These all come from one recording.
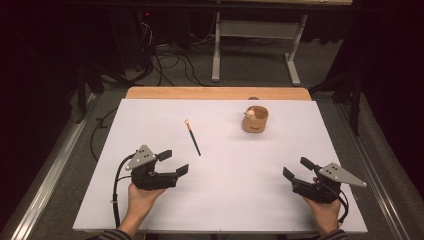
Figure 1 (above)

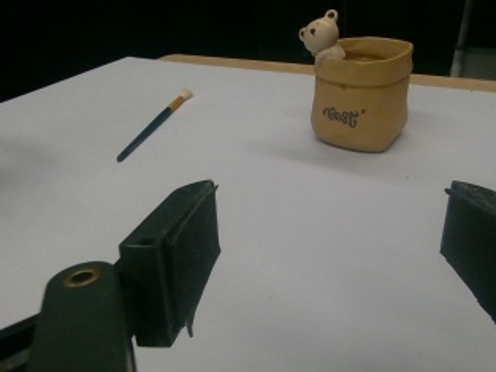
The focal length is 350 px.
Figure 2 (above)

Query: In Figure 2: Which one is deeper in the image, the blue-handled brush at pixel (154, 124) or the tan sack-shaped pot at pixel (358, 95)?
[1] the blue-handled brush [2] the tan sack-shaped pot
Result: 1
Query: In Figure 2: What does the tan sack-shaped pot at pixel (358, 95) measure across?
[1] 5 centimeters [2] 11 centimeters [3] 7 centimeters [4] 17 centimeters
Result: 3
